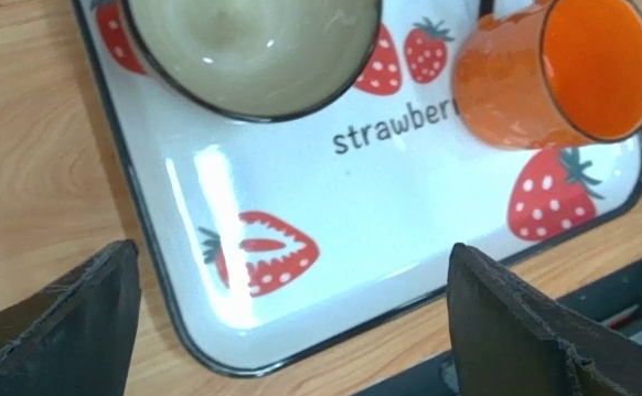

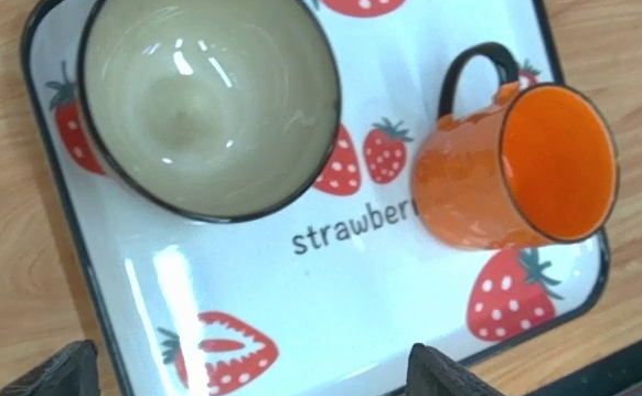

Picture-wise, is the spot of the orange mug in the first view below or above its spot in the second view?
Above
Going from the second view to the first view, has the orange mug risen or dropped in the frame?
Risen
